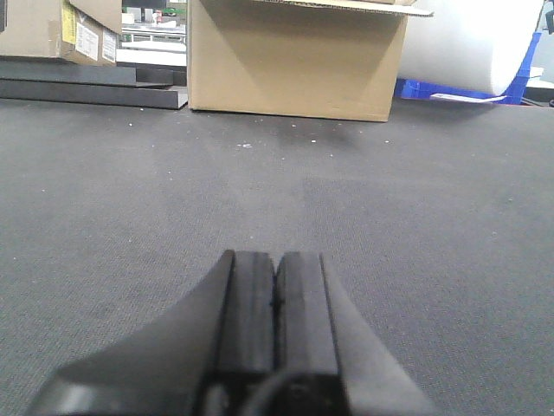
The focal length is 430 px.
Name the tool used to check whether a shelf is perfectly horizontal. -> A spirit level
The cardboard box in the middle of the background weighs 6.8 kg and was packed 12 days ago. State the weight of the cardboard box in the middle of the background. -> 6.8 kg
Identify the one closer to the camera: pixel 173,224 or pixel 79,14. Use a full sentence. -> Of pixel 79,14 and pixel 173,224, the one nearer the lens is pixel 173,224.
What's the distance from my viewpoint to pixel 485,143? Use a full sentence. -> Relative to the camera, pixel 485,143 sits at a depth of 85.1 cm.
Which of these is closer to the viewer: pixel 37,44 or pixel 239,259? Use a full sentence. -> Of the two, pixel 37,44 and pixel 239,259, the one nearest the camera is pixel 239,259.
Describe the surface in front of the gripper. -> It is a flat, mostly empty dark grey surface with a matte finish.
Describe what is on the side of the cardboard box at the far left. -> It has a white printed label and a yellow patch on its side.
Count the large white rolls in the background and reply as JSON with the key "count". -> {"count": 1}
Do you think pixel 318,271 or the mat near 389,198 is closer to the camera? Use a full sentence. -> Checking pixel 318,271 against the mat near 389,198, the one with less depth is pixel 318,271.
